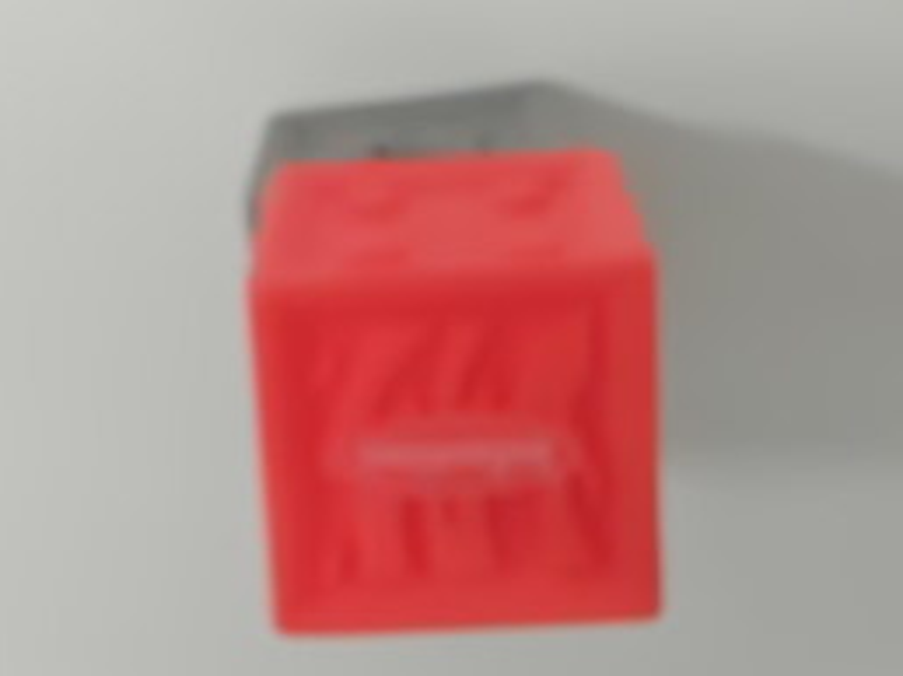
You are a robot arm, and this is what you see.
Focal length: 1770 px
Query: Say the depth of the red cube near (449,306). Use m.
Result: Its depth is about 0.233 m.
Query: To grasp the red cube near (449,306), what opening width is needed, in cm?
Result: roughly 5.2 cm
